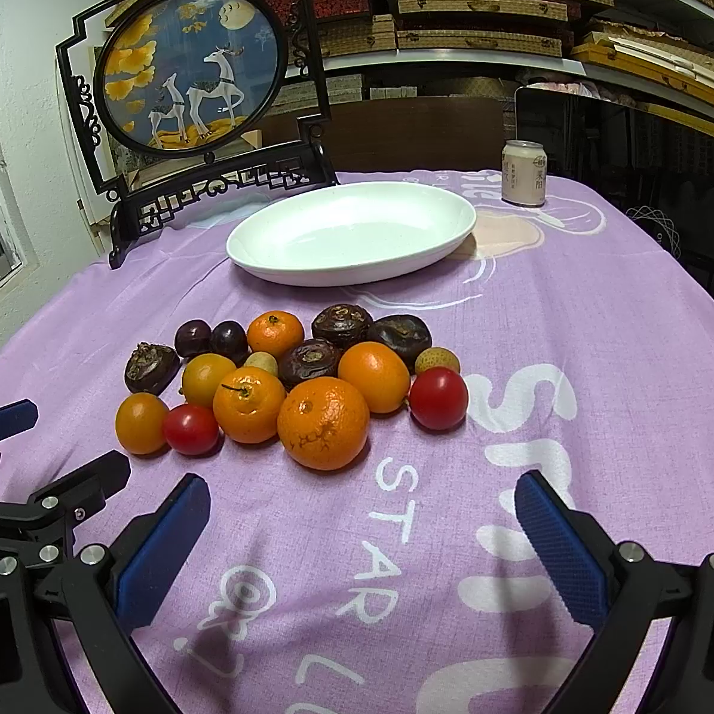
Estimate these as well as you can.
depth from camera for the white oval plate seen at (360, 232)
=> 38.8 centimeters
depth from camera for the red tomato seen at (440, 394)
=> 17.4 centimeters
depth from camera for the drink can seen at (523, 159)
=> 39.7 centimeters
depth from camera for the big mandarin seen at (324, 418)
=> 16.1 centimeters
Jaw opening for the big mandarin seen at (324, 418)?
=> 4.2 centimeters
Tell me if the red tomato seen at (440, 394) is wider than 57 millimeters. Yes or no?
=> no
